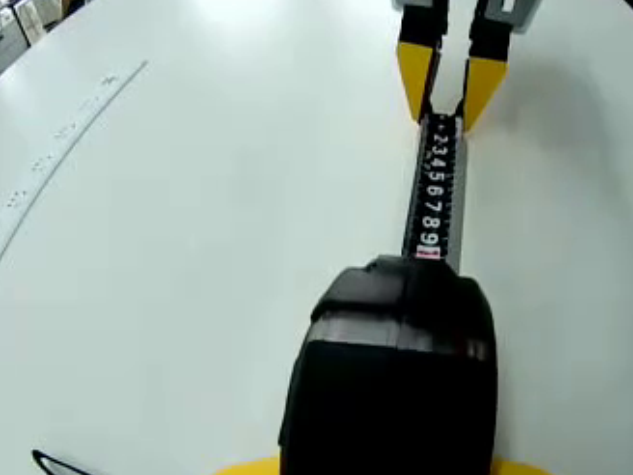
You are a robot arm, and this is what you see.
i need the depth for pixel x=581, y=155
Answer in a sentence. The z-distance from the camera to pixel x=581, y=155 is 8.1in.
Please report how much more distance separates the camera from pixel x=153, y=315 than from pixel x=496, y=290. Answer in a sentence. Pixel x=153, y=315 is more remote from the camera than pixel x=496, y=290 by 1.0in.
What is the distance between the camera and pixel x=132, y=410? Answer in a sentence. Seen from the camera, pixel x=132, y=410 lies at a depth of 6.3in.
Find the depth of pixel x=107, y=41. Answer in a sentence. Pixel x=107, y=41 is at a depth of 20.3in.
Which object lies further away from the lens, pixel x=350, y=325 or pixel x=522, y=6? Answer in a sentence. Out of pixel x=350, y=325 and pixel x=522, y=6, the one further from the camera is pixel x=522, y=6.
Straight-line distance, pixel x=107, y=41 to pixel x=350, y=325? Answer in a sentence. Pixel x=107, y=41 and pixel x=350, y=325 sit about 25.1in from each other.
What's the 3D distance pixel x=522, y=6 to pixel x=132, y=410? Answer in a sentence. Measured point to point, pixel x=522, y=6 and pixel x=132, y=410 are 10.7in apart.
